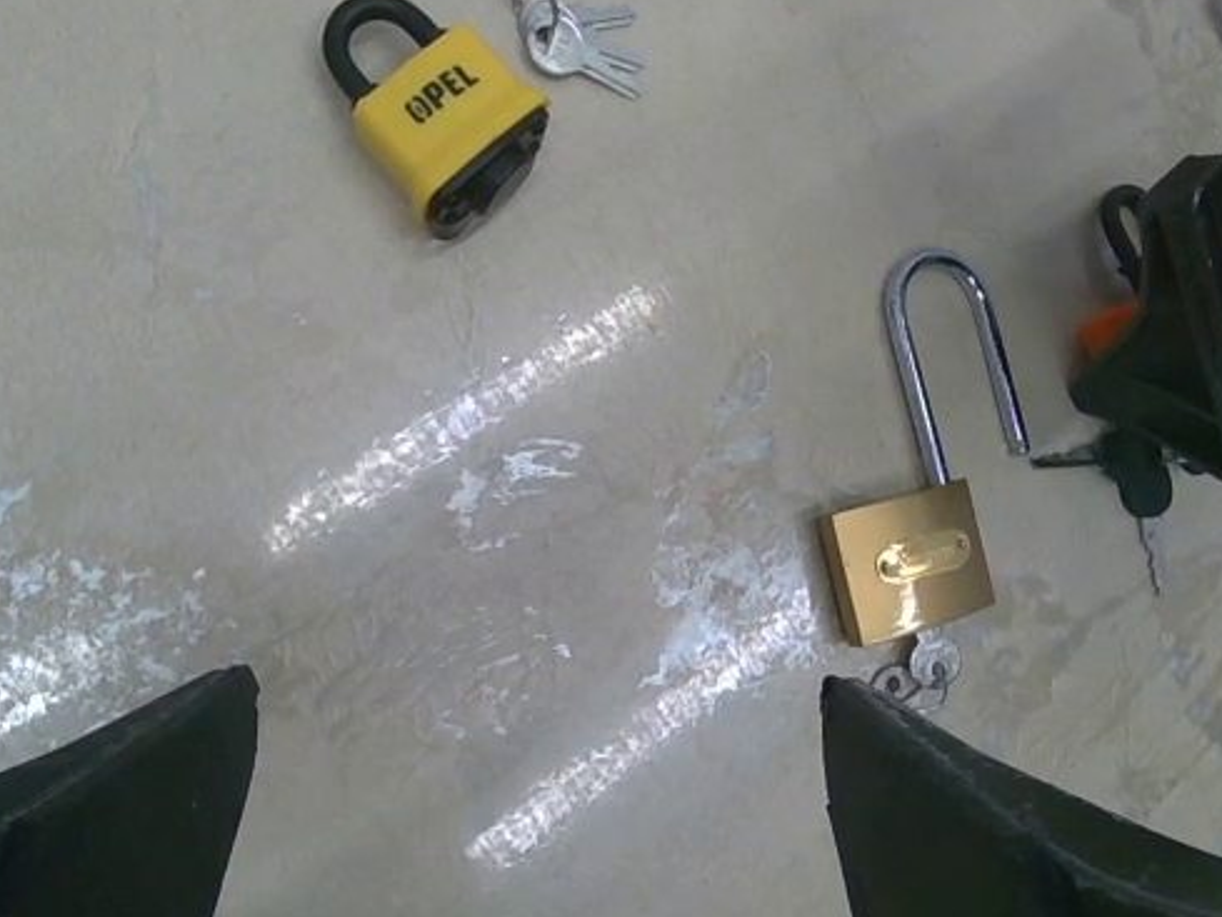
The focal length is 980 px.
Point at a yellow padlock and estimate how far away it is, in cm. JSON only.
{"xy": [443, 108], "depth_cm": 27.0}
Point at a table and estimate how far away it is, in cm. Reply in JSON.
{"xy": [73, 303], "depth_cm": 26.3}
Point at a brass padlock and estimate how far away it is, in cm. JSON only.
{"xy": [910, 565], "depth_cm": 32.1}
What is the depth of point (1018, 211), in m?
0.364
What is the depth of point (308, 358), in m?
0.281
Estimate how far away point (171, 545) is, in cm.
26.6
